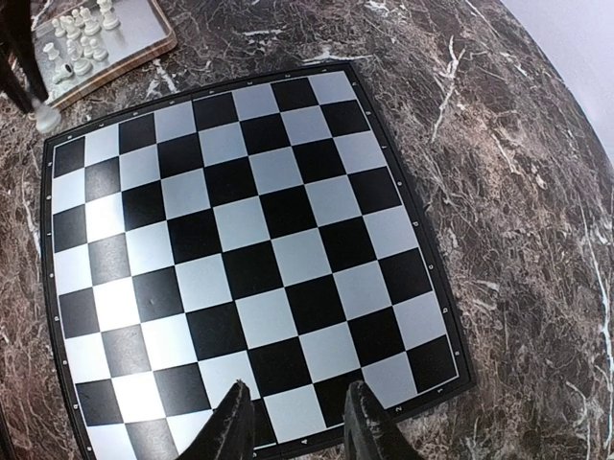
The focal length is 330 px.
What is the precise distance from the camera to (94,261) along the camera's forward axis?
19.7 cm

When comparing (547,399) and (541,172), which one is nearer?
(547,399)

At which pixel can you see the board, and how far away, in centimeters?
(249,249), 20.8 centimeters

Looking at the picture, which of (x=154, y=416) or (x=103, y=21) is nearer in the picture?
(x=154, y=416)

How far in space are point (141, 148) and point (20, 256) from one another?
0.14 metres

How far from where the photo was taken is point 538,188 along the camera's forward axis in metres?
0.26

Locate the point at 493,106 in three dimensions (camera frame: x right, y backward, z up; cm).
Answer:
(20.1, -28.2, 12.8)

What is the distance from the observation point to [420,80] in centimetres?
28.2

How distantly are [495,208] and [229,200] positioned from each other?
0.714 feet

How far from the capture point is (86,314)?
0.19 meters

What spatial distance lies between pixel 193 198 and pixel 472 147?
24.1cm

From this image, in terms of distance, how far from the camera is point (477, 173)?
25.6 cm

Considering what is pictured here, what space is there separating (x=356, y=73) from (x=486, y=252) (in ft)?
0.61

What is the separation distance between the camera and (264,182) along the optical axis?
0.725 ft

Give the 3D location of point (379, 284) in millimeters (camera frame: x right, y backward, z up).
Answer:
(53, -207, -35)

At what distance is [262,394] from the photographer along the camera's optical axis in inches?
7.20

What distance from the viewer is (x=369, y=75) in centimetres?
27.8

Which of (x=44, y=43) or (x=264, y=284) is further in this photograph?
(x=44, y=43)
